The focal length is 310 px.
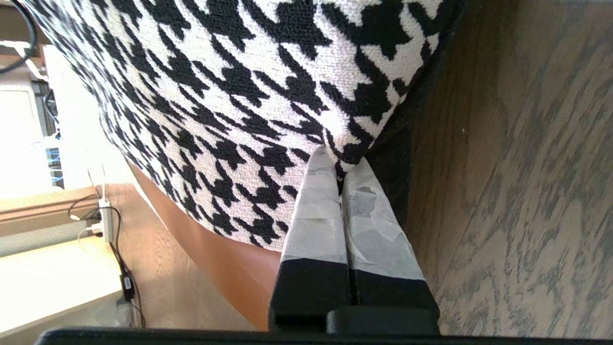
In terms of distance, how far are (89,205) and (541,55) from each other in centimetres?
162.7

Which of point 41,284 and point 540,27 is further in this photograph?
point 41,284

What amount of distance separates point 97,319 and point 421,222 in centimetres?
144.1

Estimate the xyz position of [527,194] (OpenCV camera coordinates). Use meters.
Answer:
(0.124, 0.012, 0.174)

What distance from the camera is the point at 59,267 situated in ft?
4.086

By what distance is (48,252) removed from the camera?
1.296 m

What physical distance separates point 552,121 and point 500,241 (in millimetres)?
76

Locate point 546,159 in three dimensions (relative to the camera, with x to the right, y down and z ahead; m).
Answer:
(0.128, -0.007, 0.164)

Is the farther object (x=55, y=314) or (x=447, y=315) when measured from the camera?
(x=55, y=314)

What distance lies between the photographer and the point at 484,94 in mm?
181

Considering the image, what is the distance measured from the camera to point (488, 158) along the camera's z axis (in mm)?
186

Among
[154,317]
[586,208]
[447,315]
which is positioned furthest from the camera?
[154,317]

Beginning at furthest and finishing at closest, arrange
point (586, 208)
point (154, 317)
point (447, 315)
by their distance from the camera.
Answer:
1. point (154, 317)
2. point (447, 315)
3. point (586, 208)

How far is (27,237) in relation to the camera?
126.3 centimetres

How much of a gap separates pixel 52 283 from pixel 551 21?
160.5cm

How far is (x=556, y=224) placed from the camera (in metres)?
0.166

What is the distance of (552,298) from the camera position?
0.173 m

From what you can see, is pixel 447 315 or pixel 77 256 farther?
pixel 77 256

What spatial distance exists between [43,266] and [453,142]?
1624mm

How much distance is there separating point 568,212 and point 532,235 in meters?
0.022

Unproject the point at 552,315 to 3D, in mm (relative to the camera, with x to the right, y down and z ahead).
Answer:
(139, 81, 174)

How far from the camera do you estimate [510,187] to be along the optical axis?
0.589ft

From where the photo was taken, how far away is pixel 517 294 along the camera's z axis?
0.186m
